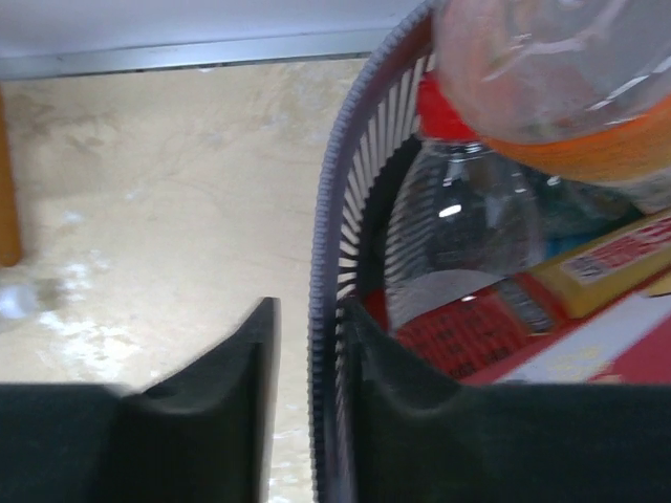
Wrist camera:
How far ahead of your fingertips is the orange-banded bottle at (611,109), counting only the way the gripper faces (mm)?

9 mm ahead.

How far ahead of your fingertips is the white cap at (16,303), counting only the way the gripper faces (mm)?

141 mm ahead.

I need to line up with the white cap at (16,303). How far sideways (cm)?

Maybe 26.7 cm left.

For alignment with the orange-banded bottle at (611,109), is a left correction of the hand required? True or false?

False

